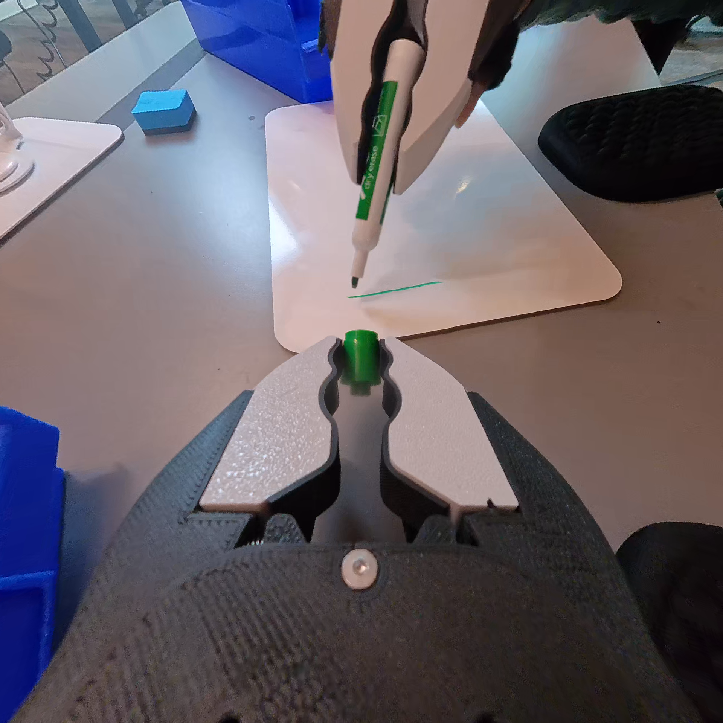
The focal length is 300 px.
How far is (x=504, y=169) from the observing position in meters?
0.27

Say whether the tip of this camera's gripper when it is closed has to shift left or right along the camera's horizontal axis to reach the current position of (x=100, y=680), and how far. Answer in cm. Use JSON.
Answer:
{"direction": "left", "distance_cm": 3.3}

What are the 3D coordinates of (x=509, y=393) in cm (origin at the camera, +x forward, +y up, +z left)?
(16.9, -1.8, -8.2)

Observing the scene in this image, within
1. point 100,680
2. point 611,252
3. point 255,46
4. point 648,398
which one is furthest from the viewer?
point 255,46

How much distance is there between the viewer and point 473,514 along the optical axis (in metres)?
0.06

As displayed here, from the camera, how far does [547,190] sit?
249 millimetres

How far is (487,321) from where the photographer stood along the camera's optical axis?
0.19 metres

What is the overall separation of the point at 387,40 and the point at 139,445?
24.6 cm

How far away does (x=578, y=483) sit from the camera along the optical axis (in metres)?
0.14

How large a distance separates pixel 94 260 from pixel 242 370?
0.554 feet

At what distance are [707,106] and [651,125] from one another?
6.3cm

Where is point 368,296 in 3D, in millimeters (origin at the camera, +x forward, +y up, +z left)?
(205, 44, -5)

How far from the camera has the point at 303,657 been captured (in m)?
0.04

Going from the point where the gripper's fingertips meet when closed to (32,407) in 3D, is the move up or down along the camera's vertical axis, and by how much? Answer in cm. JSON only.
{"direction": "down", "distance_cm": 3.6}

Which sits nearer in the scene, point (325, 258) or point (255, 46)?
point (325, 258)

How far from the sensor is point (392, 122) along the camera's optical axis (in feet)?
0.51

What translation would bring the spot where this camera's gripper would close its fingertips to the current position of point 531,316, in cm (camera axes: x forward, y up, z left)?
(4.8, 2.0, -10.8)

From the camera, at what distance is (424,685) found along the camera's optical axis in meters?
0.04

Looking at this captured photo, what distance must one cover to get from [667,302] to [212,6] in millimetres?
550

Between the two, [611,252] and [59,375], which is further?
[611,252]

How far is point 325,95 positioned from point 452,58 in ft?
0.88

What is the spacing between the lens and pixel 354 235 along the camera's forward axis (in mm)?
178

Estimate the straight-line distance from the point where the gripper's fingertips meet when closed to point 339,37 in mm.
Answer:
152

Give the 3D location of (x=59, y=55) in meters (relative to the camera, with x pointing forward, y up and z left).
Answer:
(2.351, 2.374, 2.342)

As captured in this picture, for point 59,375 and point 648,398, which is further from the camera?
point 59,375

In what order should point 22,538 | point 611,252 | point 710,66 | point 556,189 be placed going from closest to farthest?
point 22,538
point 611,252
point 556,189
point 710,66

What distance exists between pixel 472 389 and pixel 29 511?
0.20 metres
